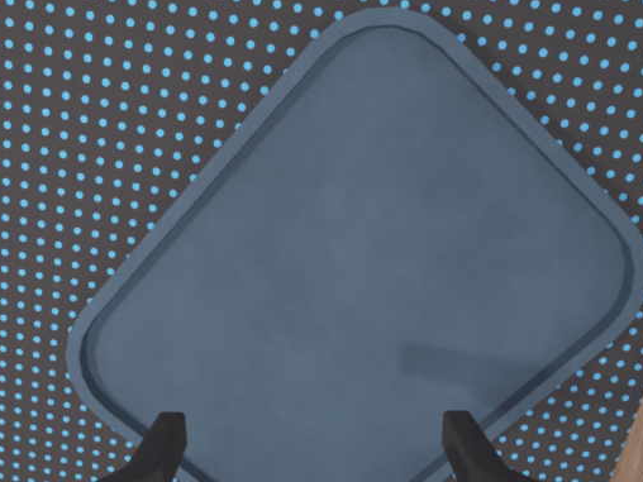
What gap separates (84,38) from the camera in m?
0.242

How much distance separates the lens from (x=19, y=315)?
27.4 centimetres

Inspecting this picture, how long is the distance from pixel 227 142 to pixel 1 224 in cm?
12.2

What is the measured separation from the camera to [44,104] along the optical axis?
0.249 metres

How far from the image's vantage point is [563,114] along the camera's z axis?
0.821 feet

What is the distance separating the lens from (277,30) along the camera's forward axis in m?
0.242

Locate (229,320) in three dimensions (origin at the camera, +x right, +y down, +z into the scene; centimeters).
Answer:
(-4.6, 4.0, 27.1)

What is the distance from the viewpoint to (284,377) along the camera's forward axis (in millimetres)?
278

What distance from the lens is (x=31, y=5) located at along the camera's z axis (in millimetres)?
239

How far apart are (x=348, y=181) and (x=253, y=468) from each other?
16.2 cm

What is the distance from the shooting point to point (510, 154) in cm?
25.1

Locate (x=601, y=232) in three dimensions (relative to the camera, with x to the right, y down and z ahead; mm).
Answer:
(128, -4, 260)

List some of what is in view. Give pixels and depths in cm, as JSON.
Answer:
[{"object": "tray", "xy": [358, 287], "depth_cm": 26.6}]
